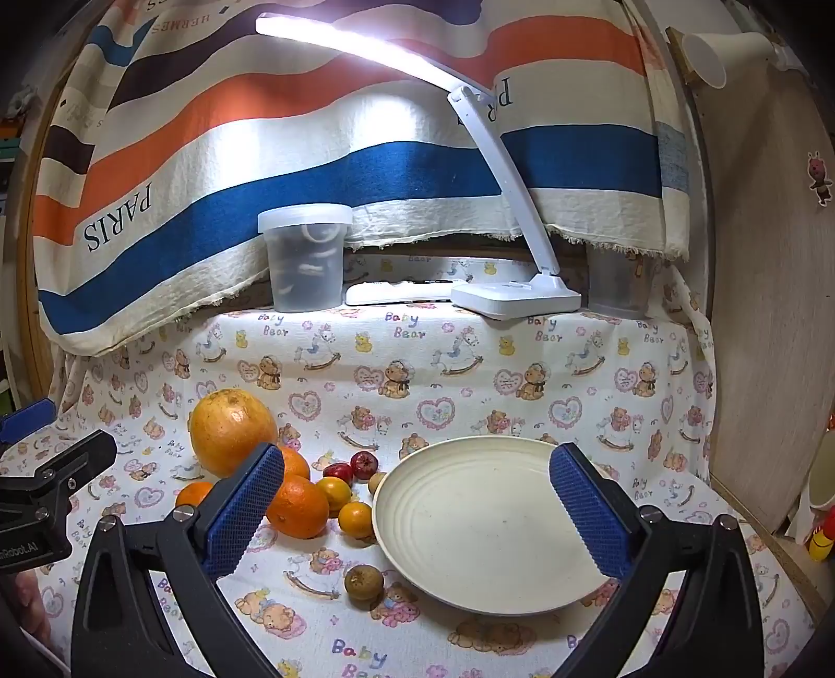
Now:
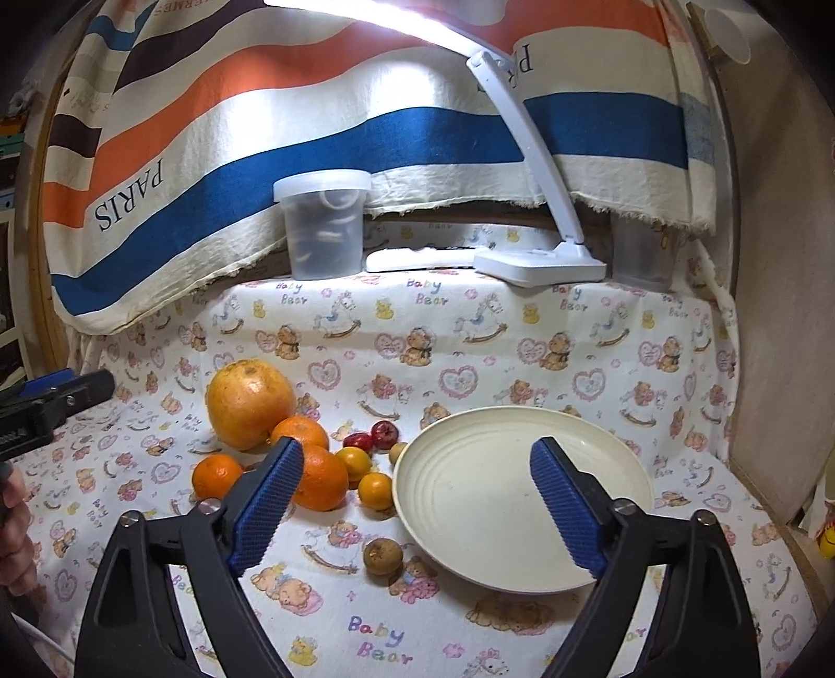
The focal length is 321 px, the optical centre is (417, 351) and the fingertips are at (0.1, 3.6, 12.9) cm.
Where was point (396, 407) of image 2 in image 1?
[376, 438]
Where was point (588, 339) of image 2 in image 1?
[563, 369]
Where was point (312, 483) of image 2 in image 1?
[293, 511]
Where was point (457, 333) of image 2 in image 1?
[434, 366]
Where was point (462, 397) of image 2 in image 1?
[439, 428]
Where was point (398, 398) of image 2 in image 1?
[377, 429]
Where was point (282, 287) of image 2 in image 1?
[264, 318]
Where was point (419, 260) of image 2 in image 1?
[397, 294]
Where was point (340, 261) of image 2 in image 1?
[321, 294]
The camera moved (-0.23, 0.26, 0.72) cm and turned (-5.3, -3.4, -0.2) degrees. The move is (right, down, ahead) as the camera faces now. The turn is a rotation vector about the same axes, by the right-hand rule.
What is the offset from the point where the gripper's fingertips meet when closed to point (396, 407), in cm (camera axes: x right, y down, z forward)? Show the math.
Same point in image 1: (376, 438)
Lens distortion: small
Corrected for the turn = (376, 438) rotated by (5.3, 3.4, 0.2) degrees = (396, 406)
Shift in y = 406 - 407 = -1 px, too small to triangulate
Depth by eye: about 30.9 cm
Right of the camera = (x - centre x) * depth / focal length = (396 - 417) * 30.9 / 321 = -2.0 cm
Down from the camera = (y - centre y) * depth / focal length = (407 - 351) * 30.9 / 321 = 5.4 cm
From the fingertips = (right, down, depth) - fingertips = (-2.0, 5.4, 30.9) - (0.1, 3.6, 12.9) = (-2.1, 1.8, 18.0) cm
If I closed now, would that point be between the fingertips? no
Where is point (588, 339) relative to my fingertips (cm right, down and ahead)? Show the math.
Same point in image 1: (563, 369)
Lens distortion: too large to triangulate
Depth by eye: about 27.6 cm
Right of the camera: about 16.4 cm
Down from the camera: about -1.1 cm
From the fingertips = (right, down, depth) - fingertips = (16.4, -1.1, 27.6) - (0.1, 3.6, 12.9) = (16.3, -4.7, 14.7) cm
If I closed now, would that point be between the fingertips? no
